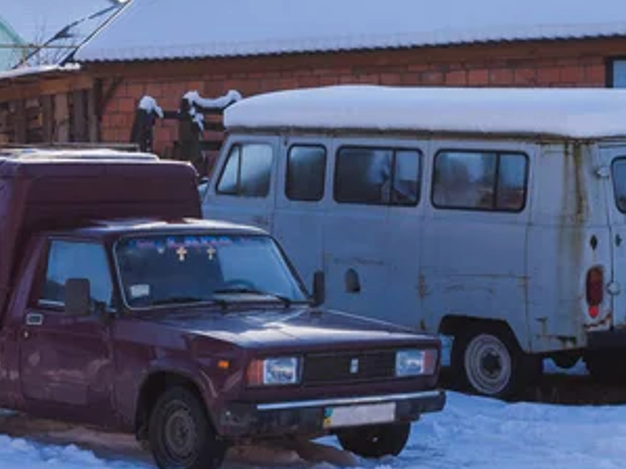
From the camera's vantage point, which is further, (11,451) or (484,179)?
(484,179)

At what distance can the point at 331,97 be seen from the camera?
1480 centimetres

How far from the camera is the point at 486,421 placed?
12.2m

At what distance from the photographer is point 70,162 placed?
1174 cm

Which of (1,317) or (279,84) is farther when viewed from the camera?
(279,84)

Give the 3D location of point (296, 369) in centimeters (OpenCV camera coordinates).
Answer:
(-9, 77, 1002)

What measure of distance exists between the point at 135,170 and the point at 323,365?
105 inches

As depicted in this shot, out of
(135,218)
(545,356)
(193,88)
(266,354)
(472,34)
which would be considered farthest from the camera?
(193,88)

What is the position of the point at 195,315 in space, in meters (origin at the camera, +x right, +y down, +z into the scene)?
(-0.71, 0.49, 10.68)

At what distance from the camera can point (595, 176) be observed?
12967 millimetres

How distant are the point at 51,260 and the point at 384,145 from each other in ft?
12.3

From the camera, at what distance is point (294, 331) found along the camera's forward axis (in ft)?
33.8

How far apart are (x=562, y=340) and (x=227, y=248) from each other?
117 inches

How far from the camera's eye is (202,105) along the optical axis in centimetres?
2267

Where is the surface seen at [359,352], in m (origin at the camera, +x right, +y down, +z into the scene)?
(0.27, 0.69, 10.32)

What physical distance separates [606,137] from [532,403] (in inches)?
81.3

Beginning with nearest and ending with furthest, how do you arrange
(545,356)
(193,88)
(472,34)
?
1. (545,356)
2. (472,34)
3. (193,88)

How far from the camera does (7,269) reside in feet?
37.8

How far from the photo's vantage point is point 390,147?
46.6 ft

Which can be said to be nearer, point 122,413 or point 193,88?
point 122,413

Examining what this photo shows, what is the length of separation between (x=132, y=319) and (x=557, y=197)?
3.83 meters

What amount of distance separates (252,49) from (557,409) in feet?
32.5

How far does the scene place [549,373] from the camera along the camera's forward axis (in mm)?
15109
